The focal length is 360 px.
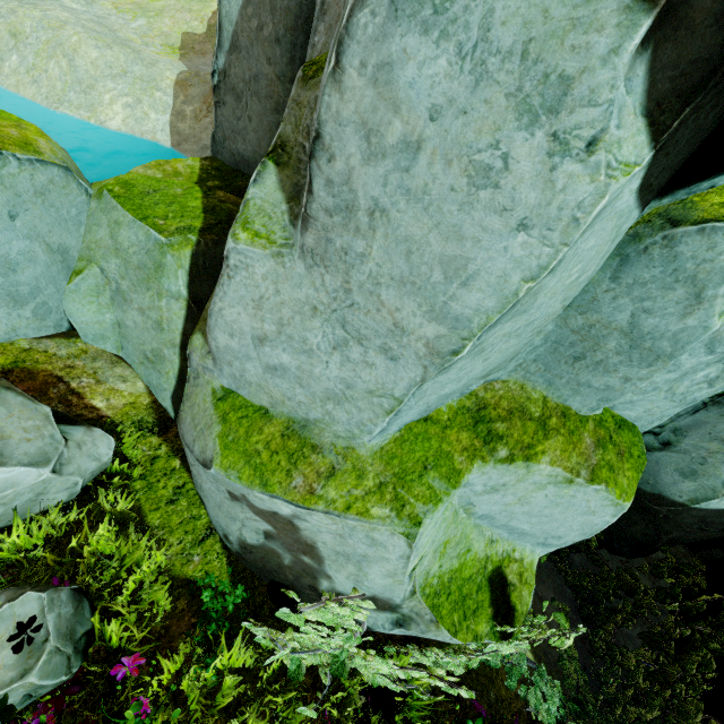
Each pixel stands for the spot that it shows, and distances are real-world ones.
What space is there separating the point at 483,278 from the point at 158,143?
1231 inches

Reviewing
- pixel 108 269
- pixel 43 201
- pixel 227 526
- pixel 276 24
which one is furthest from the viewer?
pixel 276 24

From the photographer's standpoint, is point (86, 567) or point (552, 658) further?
point (552, 658)

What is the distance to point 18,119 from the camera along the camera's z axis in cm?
451

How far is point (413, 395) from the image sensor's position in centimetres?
271

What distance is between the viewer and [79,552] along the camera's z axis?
10.8 feet

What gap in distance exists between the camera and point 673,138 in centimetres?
168

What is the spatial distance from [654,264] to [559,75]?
1714 mm

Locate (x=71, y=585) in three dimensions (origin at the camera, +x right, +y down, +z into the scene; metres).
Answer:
(-2.45, 1.89, 3.06)

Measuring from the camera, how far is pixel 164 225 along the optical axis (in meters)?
4.65

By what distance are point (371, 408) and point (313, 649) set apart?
2.18 metres

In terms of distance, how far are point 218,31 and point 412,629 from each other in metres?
9.88

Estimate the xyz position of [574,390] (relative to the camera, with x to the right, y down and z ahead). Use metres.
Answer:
(1.99, 0.27, 3.40)

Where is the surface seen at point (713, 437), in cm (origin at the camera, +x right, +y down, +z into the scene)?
(356, 76, 367)

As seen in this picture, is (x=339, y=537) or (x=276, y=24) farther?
(x=276, y=24)

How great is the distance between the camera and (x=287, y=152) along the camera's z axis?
2590mm

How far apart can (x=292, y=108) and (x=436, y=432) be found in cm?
278

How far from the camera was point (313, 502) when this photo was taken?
3.04 metres

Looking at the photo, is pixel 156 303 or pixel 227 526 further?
pixel 156 303

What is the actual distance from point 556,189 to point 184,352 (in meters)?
4.62

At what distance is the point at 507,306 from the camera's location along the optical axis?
6.82 ft

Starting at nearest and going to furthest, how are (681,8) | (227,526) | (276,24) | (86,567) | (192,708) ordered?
(681,8) < (192,708) < (86,567) < (227,526) < (276,24)

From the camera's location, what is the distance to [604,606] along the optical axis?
584cm
